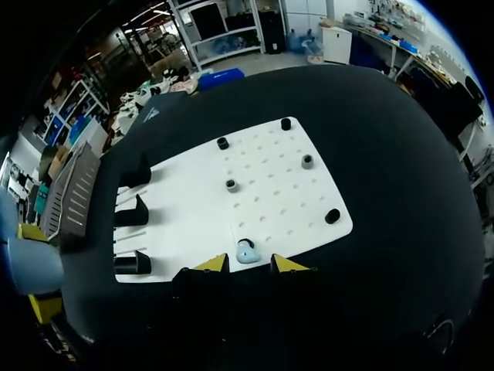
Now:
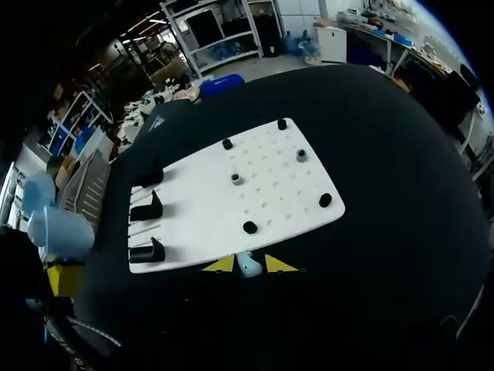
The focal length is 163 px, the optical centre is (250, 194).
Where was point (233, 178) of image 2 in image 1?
[228, 184]
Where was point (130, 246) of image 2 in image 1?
[115, 252]
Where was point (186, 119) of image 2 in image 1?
[180, 113]
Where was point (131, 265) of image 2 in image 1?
[116, 275]
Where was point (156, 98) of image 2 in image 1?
[152, 89]
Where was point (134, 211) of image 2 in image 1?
[118, 215]
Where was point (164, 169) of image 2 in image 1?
[152, 169]
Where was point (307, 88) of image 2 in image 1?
[313, 86]
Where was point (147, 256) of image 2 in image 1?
[132, 267]
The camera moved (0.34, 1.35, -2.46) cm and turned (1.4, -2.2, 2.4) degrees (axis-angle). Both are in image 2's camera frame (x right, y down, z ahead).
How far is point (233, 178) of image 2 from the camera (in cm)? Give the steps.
Match in image 1: (228, 184)
Lens distortion: small
Without the rotation = (228, 184) rotated by (-1.4, 2.2, -2.4) degrees = (234, 189)
Disparity in y = 189 - 178 = 11 px
Pixels from centre = 189 - 194 = -5 px
Depth = (focal length * move down - pixels from centre * move ahead) / disparity = (163 * 1.35 - (-5) * (-2.46)) / 11 = (220.05 - 12.3) / 11 = 207.75 / 11 = 18.9 cm
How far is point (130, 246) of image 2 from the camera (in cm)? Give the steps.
Match in image 1: (115, 252)
Lens distortion: too large to triangulate
Depth by eye ≈ 19.4 cm
